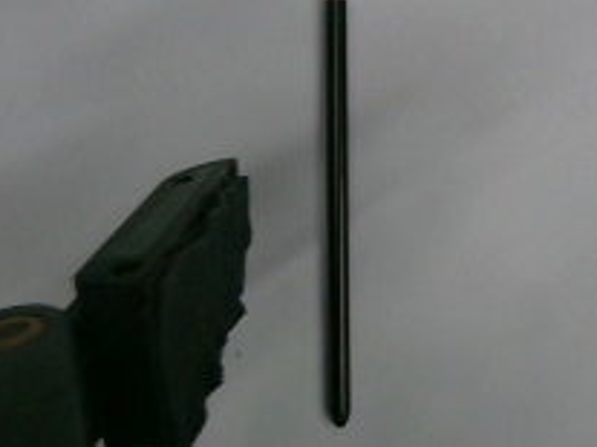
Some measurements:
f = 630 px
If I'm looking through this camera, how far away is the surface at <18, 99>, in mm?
Around 160 mm.
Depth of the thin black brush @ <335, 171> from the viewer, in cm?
The depth is 16.7 cm.
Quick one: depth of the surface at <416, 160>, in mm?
Approximately 170 mm.
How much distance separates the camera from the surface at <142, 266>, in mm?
Close to 73 mm.
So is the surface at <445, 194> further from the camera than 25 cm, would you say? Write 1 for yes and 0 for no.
0
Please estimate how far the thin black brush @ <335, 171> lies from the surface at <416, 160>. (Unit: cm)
It comes to 2.3 cm.
